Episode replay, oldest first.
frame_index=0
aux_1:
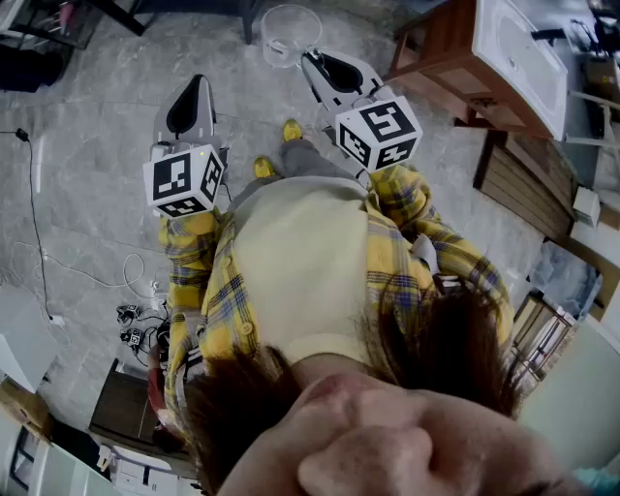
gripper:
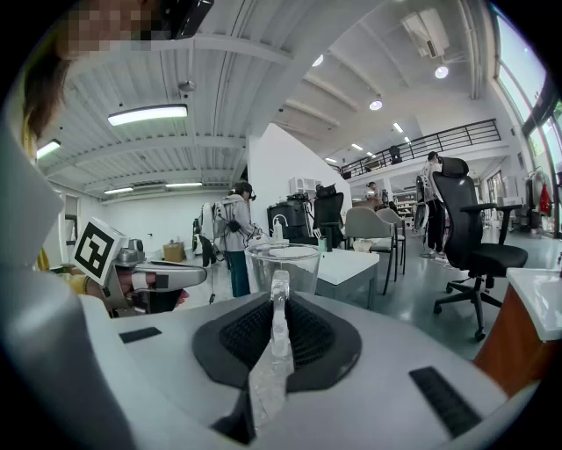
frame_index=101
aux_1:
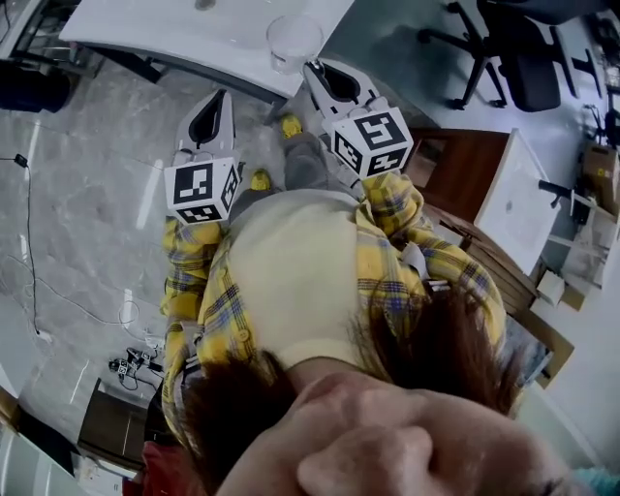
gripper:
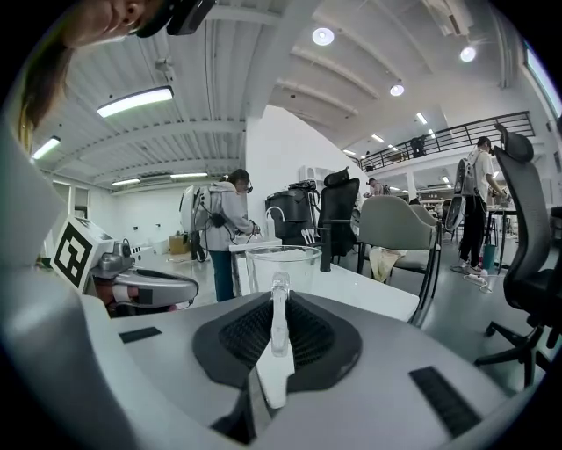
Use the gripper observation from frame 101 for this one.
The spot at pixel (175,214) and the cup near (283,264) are 576 centimeters apart.
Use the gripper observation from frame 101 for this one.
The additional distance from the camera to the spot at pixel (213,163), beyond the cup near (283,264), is 344 centimeters.
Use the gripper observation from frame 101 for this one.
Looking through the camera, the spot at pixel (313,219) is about 166 centimeters away.
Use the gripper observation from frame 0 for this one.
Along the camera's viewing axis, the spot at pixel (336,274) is 53 centimeters out.
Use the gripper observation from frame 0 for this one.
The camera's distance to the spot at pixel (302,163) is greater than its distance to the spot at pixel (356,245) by 257 centimeters.
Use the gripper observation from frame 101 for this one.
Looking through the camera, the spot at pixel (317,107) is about 493 centimeters away.
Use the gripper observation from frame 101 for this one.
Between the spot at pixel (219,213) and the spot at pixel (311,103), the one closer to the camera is the spot at pixel (219,213).
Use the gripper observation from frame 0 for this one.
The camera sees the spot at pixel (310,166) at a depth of 388 centimeters.
